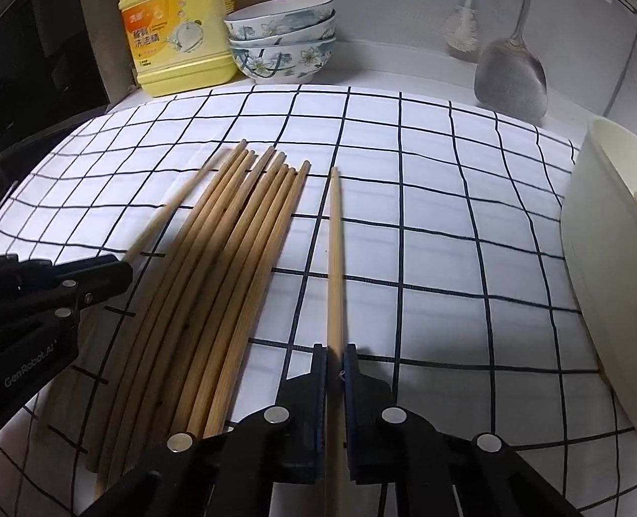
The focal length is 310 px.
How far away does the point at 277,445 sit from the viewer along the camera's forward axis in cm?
6.7

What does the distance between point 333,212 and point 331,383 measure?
0.097m

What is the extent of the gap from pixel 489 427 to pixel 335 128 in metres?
0.228

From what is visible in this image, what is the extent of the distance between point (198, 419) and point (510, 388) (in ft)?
0.456

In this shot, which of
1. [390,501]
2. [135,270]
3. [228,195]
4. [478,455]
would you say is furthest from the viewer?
[228,195]

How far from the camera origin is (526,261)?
0.506 feet

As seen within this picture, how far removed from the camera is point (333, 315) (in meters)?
0.135

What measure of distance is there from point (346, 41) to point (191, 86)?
7.91 inches

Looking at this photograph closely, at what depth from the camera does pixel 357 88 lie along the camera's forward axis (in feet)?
0.829

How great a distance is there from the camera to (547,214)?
180 millimetres

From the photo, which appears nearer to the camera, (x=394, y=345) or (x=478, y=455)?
(x=478, y=455)

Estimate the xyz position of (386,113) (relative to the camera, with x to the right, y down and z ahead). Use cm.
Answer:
(5.7, -12.7, 23.9)

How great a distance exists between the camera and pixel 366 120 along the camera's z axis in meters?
0.237

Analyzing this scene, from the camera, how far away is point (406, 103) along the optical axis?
242 mm

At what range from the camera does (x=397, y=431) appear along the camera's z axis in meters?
0.068

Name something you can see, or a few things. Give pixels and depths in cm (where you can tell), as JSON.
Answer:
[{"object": "bottle", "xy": [177, 24]}, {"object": "tub", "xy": [628, 286]}, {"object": "checked cloth", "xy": [430, 207], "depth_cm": 17.9}]

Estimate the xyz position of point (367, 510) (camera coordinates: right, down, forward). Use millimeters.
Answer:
(17, 94, 84)

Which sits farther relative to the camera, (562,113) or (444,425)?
(562,113)
